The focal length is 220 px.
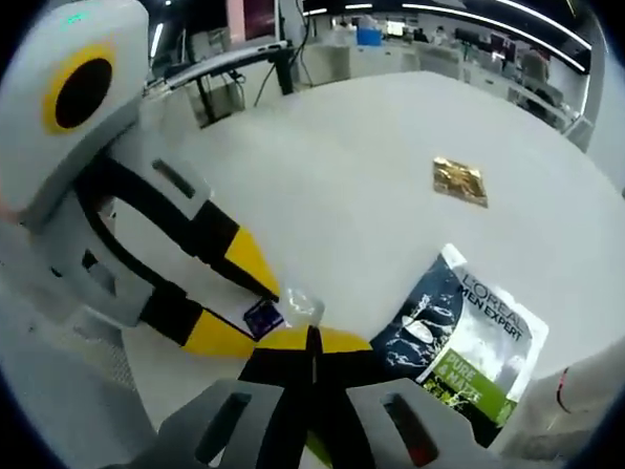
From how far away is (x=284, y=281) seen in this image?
148 millimetres

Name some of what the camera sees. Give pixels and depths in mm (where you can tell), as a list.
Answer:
- gold foil sachet [459,178]: 198 mm
- table [341,166]: 228 mm
- white bottle [574,391]

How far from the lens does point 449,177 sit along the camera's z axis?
7.90 inches

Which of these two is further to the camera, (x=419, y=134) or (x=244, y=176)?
(x=419, y=134)

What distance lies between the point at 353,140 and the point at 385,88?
328mm

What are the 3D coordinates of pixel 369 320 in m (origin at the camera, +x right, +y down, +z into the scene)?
(0.034, 0.052, 0.124)

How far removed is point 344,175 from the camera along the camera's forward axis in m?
0.216

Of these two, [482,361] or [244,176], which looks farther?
[244,176]

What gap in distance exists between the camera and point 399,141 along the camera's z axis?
0.257 meters

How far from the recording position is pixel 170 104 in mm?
1141

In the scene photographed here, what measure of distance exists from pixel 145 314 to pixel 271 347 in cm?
5.6

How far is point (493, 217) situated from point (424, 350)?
0.489ft

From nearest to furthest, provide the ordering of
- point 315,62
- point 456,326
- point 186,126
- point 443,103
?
1. point 456,326
2. point 443,103
3. point 186,126
4. point 315,62

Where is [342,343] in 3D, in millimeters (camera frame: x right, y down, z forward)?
(13, 48, 88)

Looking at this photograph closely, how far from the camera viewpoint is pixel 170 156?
8.9cm

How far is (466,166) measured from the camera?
213mm

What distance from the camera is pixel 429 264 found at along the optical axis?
5.60 inches

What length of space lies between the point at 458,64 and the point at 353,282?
1.888 m
